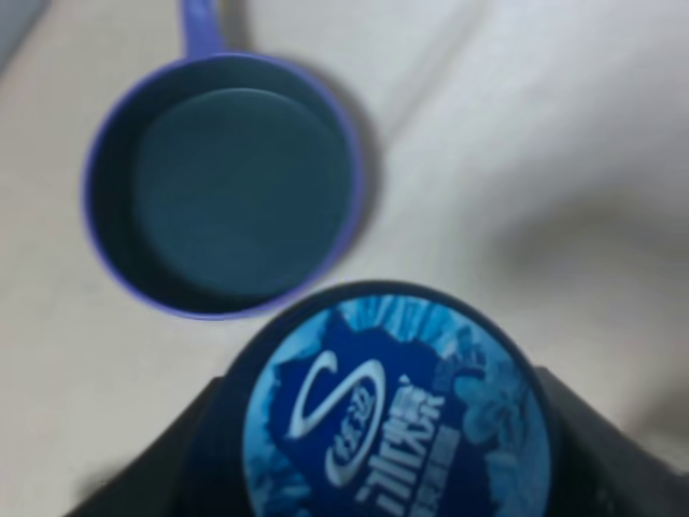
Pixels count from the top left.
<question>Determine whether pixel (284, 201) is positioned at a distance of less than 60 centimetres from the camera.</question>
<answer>yes</answer>
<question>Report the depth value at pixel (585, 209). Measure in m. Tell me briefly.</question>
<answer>Pixel (585, 209) appears at a camera distance of 0.376 metres.</answer>
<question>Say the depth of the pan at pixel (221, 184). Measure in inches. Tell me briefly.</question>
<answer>The camera sees the pan at pixel (221, 184) at a depth of 15.0 inches.</answer>
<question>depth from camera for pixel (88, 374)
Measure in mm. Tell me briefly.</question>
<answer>In this image, the depth of pixel (88, 374) is roughly 368 millimetres.</answer>
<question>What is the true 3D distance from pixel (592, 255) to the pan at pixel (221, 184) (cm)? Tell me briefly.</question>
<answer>The estimated distance from the pan at pixel (221, 184) to pixel (592, 255) is 21.5 centimetres.</answer>
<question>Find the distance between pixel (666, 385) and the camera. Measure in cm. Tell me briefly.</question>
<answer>Pixel (666, 385) appears at a camera distance of 35.7 centimetres.</answer>
